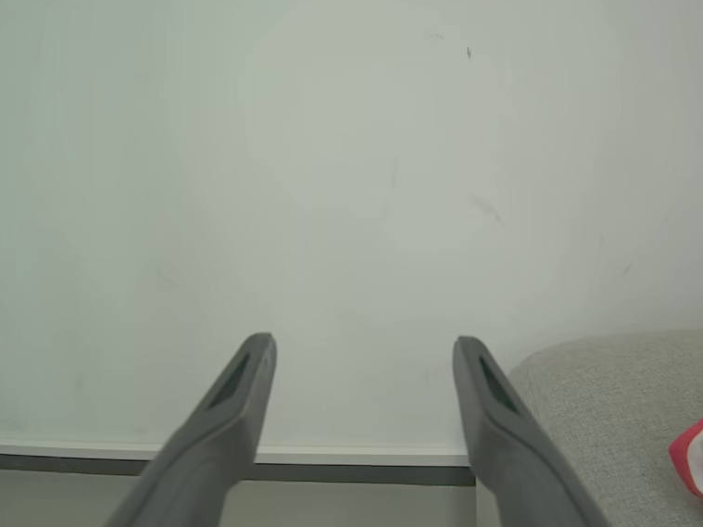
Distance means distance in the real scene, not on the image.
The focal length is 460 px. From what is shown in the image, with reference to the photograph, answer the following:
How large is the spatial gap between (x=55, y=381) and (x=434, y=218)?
0.66 meters

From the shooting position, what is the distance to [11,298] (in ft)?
2.22

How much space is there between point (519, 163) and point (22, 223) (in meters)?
0.65

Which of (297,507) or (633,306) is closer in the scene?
(633,306)

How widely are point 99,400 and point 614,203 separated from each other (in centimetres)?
79.4

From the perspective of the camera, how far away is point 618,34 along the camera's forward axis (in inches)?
17.52

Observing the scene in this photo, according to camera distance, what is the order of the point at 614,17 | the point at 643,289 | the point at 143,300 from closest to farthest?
the point at 614,17 → the point at 643,289 → the point at 143,300

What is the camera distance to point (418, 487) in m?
0.67

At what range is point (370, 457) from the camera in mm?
666

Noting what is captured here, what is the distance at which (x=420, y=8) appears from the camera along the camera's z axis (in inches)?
18.50

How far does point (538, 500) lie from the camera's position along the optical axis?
0.205 feet

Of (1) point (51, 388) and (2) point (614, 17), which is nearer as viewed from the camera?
(2) point (614, 17)

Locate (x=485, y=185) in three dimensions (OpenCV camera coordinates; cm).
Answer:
(14.9, -8.7, 51.4)

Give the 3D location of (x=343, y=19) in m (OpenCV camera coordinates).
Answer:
(-0.009, -0.244, 0.485)

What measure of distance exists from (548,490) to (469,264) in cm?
49.8

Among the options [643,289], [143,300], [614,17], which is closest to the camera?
[614,17]

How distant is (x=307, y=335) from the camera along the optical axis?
61.9cm

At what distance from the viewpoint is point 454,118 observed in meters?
0.50

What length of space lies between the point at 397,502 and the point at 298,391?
234mm

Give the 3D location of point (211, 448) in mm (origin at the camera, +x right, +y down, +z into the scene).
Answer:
(-26, 34, 79)

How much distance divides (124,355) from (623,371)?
659mm

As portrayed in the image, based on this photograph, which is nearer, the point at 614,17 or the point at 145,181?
the point at 614,17

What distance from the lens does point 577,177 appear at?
494 mm
